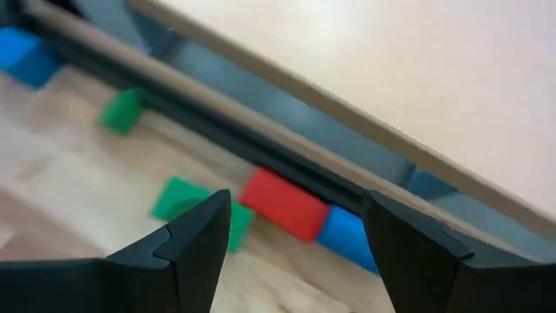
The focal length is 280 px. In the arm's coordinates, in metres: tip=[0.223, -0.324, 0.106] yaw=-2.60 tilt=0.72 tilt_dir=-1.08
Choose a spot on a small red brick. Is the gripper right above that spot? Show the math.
Small red brick: at (285, 206)
Where the gripper would land: (285, 232)
Error right in the picture ≈ 0.001 m
Error up in the picture ≈ 0.018 m
Picture right, in the arm's axes = (cos(yaw), sin(yaw)) = (cos(-2.60), sin(-2.60)) = (-0.857, -0.516)
Picture up, in the arm's axes = (-sin(yaw), cos(yaw)) = (0.516, -0.857)
Move = error right × picture right + error up × picture up = 0.001 × (-0.857, -0.516) + 0.018 × (0.516, -0.857) = (0.008, -0.016) m
Goal = tip + move = (0.223, -0.324) + (0.008, -0.016) = (0.231, -0.340) m
Length of the move = √(0.008² + (-0.016)²) = 0.018 m
Lined up (within 0.02 m)? 0.018 < 0.02, so yes
